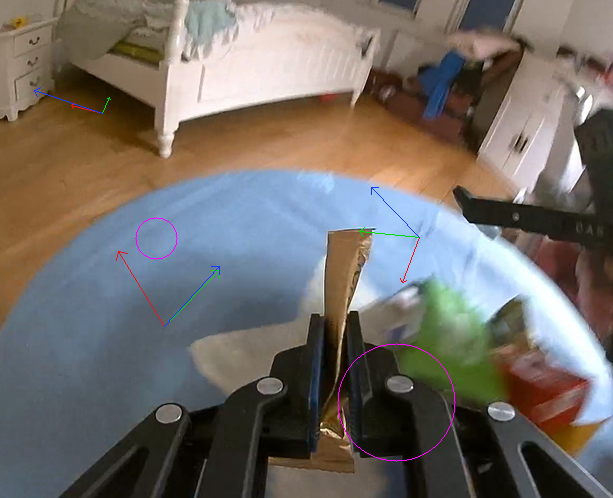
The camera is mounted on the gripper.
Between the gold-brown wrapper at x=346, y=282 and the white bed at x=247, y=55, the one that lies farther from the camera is the white bed.
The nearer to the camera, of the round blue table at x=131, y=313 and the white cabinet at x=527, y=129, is the round blue table.
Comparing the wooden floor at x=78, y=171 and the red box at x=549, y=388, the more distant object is the wooden floor.
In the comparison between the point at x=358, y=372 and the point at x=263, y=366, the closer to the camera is the point at x=358, y=372.
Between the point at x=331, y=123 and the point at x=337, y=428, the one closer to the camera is the point at x=337, y=428.
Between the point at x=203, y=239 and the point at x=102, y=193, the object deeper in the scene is the point at x=102, y=193.
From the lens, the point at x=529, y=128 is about 194.1 centimetres away.
